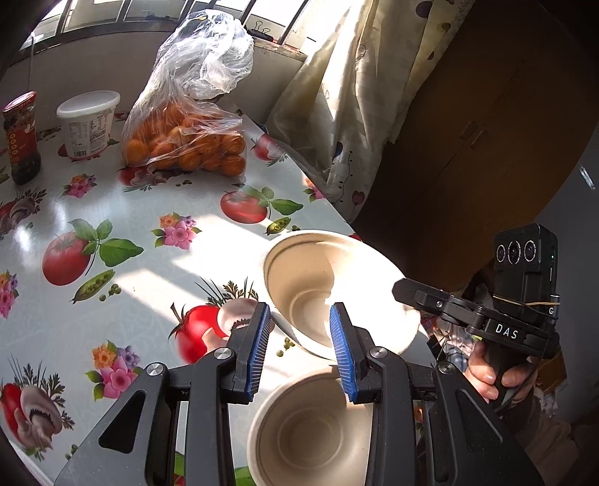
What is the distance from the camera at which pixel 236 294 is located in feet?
0.754

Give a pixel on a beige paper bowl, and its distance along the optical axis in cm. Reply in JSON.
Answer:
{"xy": [337, 284], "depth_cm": 21.2}

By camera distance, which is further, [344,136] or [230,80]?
[344,136]

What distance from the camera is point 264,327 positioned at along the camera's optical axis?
0.104 meters

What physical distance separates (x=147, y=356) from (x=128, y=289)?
0.068 m

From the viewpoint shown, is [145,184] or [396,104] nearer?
[145,184]

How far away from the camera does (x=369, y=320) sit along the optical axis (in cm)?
18.6

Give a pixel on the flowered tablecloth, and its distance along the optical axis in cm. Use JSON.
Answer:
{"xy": [112, 284], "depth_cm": 16.8}

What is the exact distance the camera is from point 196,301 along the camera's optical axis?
0.205 metres

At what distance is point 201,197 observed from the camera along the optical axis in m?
0.290

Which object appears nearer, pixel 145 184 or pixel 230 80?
pixel 230 80

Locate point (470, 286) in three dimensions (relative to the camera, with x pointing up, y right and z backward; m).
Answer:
(-0.195, 0.965, -1.014)

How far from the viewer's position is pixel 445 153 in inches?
27.21

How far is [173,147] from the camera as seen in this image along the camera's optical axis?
0.878 ft

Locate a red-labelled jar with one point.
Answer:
[21, 138]

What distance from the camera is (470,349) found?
2.664ft

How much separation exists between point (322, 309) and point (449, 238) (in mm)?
817

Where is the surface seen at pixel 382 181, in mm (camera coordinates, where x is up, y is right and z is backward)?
(297, 361, -908)

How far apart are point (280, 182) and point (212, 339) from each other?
0.917 ft

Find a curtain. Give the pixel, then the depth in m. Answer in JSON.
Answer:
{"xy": [356, 112], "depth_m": 0.470}

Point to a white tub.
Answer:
[88, 127]

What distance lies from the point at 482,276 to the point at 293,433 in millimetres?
1361
